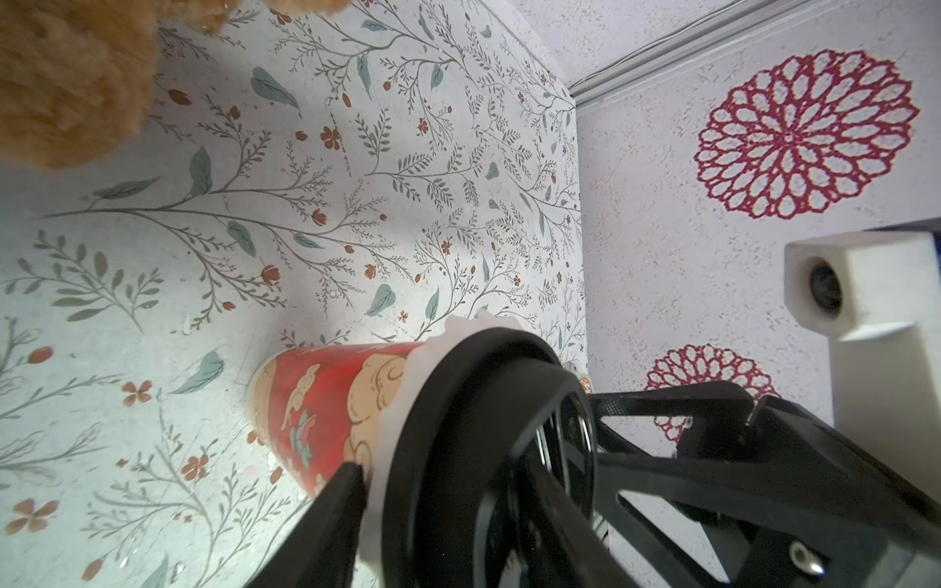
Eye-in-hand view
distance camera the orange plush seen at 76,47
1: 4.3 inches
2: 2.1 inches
1: 4.3 inches
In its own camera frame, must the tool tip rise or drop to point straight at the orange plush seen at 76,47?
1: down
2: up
2: up
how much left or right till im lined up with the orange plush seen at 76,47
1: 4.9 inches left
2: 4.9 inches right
1: 4.9 inches left
